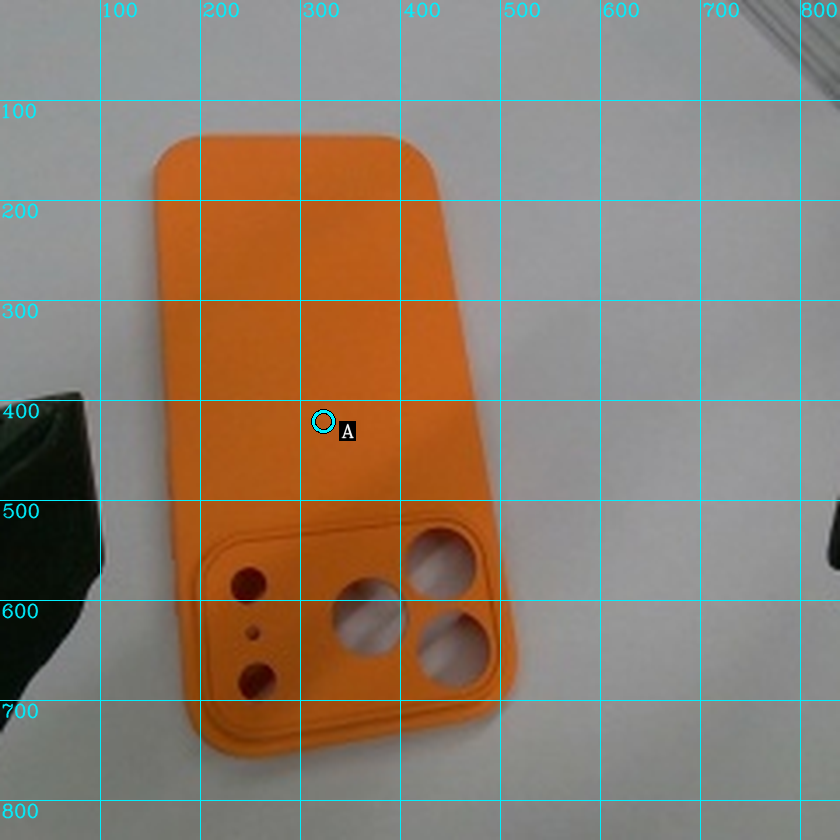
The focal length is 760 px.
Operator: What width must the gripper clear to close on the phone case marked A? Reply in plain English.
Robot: Just about 2.9 inches.
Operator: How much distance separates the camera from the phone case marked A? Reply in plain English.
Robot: Around 7.2 inches.
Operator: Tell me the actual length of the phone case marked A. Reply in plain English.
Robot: I'd say 6.0 inches.
